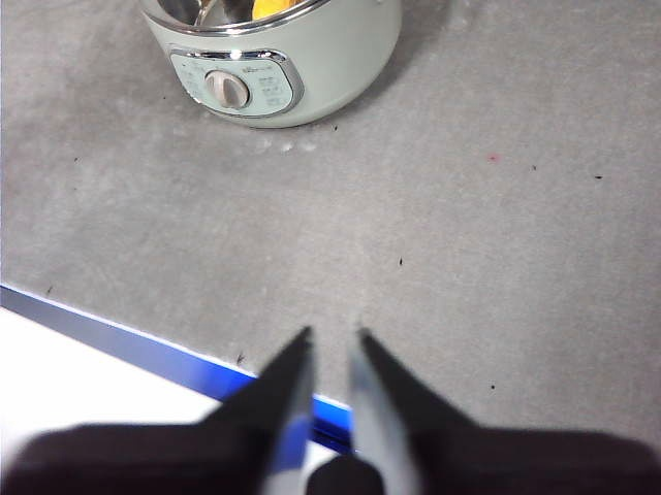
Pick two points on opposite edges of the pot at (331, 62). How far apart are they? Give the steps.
True size ≈ 20.3 cm
Edge pixels: (171, 64), (385, 64)
Size in the image = 385 − 171 = 214 px
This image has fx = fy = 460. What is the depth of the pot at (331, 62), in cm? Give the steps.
Depth = focal length × true size / size in the image = 460 × 20.3 / 214 = 43.6 cm
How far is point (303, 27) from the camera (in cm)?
37.4
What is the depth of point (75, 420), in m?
0.400
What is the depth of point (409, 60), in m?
0.496
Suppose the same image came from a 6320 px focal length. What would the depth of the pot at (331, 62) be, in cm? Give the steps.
Depth = focal length × true size / size in the image = 6320 × 20.3 / 214 = 599.5 cm
